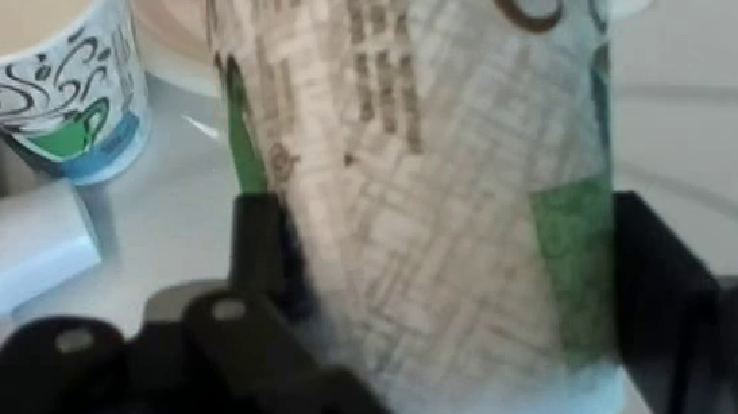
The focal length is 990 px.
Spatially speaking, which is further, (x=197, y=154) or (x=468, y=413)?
(x=197, y=154)

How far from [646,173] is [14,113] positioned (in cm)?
23.5

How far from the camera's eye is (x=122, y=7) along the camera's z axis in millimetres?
332

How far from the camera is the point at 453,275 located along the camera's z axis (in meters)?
0.146

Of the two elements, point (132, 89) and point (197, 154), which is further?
point (197, 154)

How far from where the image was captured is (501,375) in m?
0.148

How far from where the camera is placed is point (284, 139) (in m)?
0.149

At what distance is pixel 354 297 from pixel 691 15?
307mm

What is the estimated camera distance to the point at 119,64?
1.146ft

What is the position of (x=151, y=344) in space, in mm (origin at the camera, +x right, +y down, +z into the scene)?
(-28, 17, 125)

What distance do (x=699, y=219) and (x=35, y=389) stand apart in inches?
12.26

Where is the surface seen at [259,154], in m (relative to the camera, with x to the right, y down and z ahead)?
(-0.017, -0.008, 0.155)

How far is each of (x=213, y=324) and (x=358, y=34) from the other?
47 millimetres

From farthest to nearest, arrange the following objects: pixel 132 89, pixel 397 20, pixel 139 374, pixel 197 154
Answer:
pixel 197 154, pixel 132 89, pixel 397 20, pixel 139 374

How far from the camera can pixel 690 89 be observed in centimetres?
39.7

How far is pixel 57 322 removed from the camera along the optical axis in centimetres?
11.6

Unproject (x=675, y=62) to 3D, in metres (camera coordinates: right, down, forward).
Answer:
(0.119, -0.057, 0.402)

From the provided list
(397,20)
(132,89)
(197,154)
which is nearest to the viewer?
(397,20)

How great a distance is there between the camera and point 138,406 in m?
0.114

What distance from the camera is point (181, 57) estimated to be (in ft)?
1.364

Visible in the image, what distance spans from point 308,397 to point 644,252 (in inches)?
2.72

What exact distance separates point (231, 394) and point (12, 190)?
34.4 cm
